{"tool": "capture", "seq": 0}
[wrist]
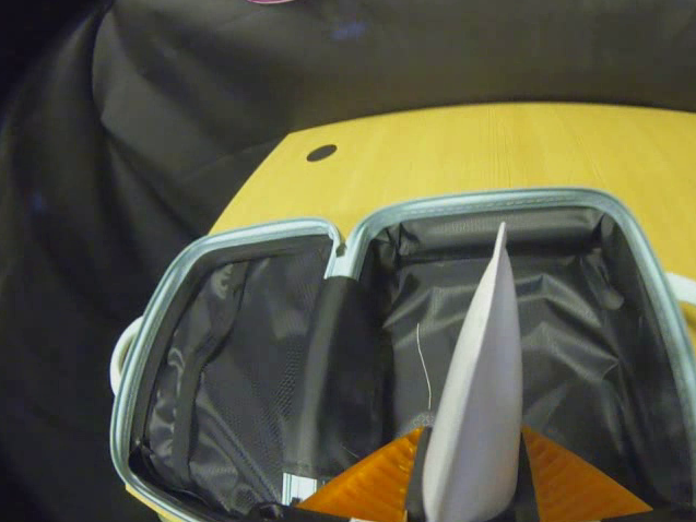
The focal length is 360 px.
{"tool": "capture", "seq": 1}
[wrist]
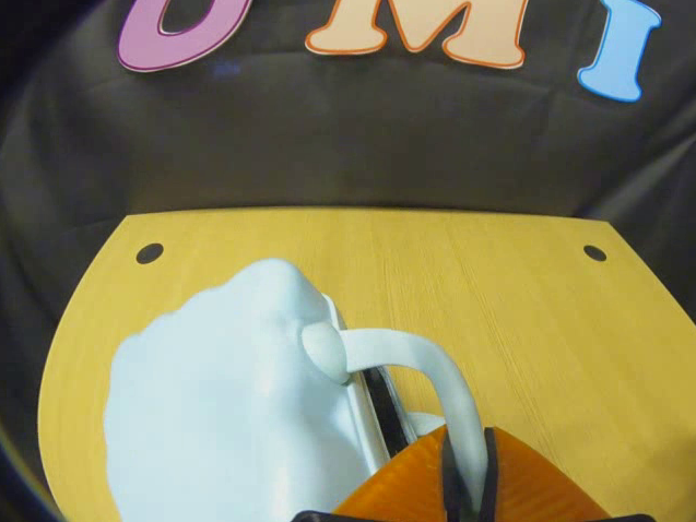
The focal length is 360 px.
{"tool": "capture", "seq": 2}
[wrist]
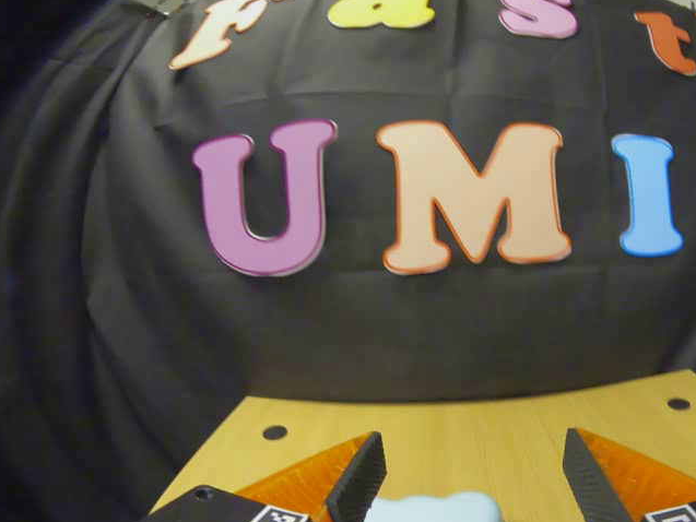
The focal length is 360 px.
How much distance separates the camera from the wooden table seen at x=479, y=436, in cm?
50.8
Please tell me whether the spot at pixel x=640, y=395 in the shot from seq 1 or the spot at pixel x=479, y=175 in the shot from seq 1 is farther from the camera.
spot at pixel x=479, y=175 in the shot from seq 1
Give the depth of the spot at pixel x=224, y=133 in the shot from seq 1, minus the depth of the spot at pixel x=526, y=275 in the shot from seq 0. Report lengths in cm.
27.2
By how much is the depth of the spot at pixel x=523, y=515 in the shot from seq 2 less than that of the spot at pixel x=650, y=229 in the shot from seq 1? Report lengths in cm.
29.5
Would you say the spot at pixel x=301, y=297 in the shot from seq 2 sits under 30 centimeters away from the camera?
No
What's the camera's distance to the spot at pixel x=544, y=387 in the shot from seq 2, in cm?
60.4
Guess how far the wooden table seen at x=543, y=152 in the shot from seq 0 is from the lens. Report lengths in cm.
39.5
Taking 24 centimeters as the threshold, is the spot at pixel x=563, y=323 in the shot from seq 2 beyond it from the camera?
Yes
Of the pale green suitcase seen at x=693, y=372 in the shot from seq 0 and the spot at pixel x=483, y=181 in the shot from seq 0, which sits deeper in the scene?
spot at pixel x=483, y=181 in the shot from seq 0
